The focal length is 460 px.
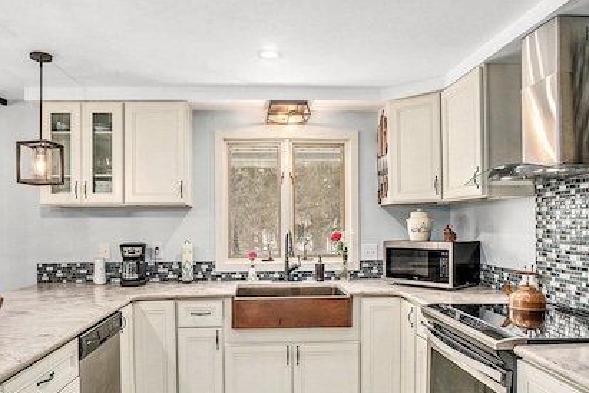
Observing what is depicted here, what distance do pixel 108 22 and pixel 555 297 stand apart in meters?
2.75

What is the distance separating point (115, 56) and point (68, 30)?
1.27 feet

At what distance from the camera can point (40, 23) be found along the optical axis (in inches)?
92.0

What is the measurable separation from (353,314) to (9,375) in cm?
208

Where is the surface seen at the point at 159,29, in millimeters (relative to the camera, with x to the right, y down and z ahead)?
(-693, -850, 2431)

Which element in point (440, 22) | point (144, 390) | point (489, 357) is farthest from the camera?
point (144, 390)

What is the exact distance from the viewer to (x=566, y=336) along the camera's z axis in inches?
69.8

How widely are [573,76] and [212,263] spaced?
8.76 feet

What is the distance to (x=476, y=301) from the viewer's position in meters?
2.60

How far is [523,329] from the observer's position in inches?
74.1

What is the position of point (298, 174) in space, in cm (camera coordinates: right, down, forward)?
(3, -18, 385)

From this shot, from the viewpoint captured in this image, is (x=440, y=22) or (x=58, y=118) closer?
(x=440, y=22)

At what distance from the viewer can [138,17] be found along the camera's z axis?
2.30 metres

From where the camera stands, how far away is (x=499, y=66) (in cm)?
280

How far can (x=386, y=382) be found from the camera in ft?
9.94

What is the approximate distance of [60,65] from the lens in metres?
2.94

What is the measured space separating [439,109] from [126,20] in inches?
81.9

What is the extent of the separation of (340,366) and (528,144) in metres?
1.78

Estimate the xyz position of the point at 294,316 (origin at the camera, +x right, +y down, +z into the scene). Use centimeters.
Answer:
(0, 78, 296)

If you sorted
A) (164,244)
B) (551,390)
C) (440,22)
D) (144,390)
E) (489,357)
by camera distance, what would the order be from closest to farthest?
1. (551,390)
2. (489,357)
3. (440,22)
4. (144,390)
5. (164,244)

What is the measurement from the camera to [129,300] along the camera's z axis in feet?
9.20

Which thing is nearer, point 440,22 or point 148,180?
point 440,22

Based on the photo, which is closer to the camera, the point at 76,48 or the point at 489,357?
the point at 489,357
